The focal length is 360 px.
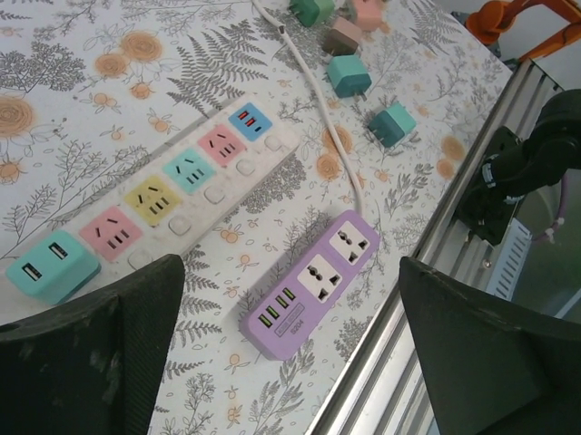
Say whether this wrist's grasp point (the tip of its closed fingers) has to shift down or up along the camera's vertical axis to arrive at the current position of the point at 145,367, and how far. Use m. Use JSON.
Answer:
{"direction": "down", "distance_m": 0.029}

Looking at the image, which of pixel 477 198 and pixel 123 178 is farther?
pixel 477 198

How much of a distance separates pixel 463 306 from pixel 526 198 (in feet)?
1.695

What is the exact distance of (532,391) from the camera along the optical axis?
0.213 ft

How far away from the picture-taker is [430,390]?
114mm

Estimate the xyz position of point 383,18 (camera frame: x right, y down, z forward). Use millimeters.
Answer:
(147, -304, 535)

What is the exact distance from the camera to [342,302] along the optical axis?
357 mm

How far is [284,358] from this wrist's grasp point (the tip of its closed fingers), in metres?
0.170

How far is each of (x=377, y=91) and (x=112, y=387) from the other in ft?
1.546

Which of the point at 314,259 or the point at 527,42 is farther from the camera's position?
the point at 527,42

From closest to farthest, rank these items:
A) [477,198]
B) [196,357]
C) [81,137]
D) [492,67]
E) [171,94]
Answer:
1. [196,357]
2. [81,137]
3. [171,94]
4. [477,198]
5. [492,67]

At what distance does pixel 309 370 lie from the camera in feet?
1.059

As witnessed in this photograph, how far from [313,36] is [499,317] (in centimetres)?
47.2

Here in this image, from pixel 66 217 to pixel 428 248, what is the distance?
375 mm

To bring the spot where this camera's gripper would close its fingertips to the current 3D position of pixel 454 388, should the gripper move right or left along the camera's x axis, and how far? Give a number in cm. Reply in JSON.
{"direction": "right", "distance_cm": 4.5}

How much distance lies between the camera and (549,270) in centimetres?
47.2

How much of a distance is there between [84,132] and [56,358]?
0.310 meters

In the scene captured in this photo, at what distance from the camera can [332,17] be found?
497 millimetres

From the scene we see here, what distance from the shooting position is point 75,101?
33.3 centimetres

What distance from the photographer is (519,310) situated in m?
0.088

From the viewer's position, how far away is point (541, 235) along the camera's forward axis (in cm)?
48.7

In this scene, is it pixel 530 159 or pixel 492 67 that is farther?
pixel 492 67

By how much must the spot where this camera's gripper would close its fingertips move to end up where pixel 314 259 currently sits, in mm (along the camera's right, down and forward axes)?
(24, 19, 179)

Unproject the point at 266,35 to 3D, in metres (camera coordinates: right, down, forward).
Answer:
(-0.026, -0.229, 0.443)

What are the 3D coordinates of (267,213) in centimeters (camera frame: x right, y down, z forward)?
(-2.0, -0.5, 36.1)

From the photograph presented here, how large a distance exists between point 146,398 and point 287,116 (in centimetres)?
34.9

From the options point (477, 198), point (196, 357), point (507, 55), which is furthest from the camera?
point (507, 55)
